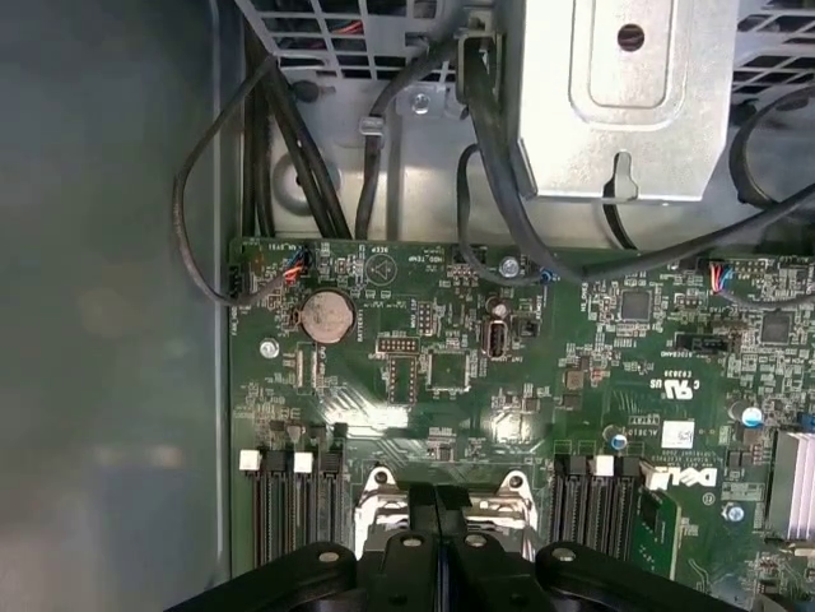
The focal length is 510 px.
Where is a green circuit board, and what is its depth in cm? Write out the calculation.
Position in the image: (456, 376)
Endpoints: (230, 403), (775, 437)
Apparent span = √((775 - 230)² + (437 - 403)²) = 546 px
Actual span ≈ 22.9 cm
Depth = focal length · actual span / apparent span = 510 · 22.9 / 546 = 21.4 cm
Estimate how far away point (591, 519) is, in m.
0.21
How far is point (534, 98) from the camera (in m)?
0.12
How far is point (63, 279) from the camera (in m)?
0.11
